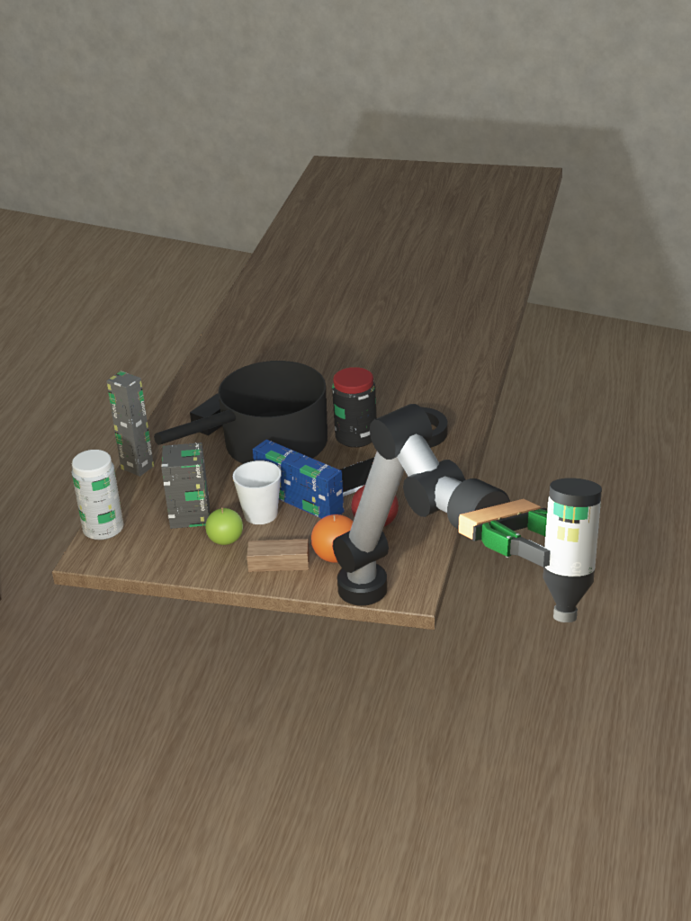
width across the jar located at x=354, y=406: 0.08 metres
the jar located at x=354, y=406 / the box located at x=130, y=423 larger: the box
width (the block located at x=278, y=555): 0.05 metres
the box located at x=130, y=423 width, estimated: 0.06 metres
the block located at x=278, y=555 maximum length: 0.10 metres
